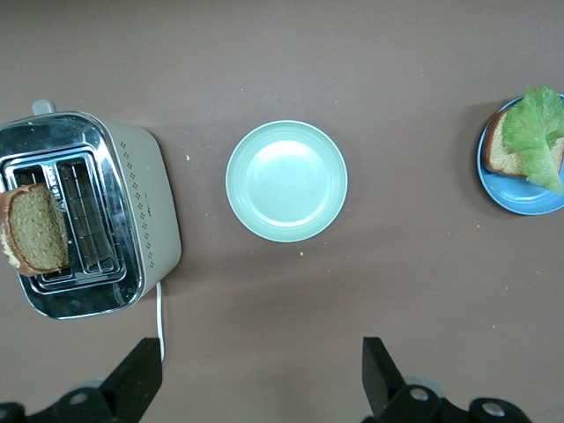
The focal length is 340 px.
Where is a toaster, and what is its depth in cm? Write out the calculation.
Location: (100, 166)
Edges: (69, 112), (111, 311)
Apparent span = sqrt((111 - 69)^2 + (311 - 112)^2) = 203 px
Real span ≈ 24.4 cm
Distance from the camera = focal length * real span / apparent span = 340 * 24.4 / 203 = 40.9 cm
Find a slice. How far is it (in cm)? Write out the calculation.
Location: (33, 238)
Edges: (22, 186), (40, 273)
Apparent span = sqrt((40 - 22)^2 + (273 - 186)^2) = 89 px
Real span ≈ 10.2 cm
Distance from the camera = focal length * real span / apparent span = 340 * 10.2 / 89 = 39.0 cm
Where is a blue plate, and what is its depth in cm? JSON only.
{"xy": [515, 194], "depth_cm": 57.6}
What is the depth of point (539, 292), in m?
0.610
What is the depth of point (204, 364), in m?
0.631
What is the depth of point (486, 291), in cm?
61.0
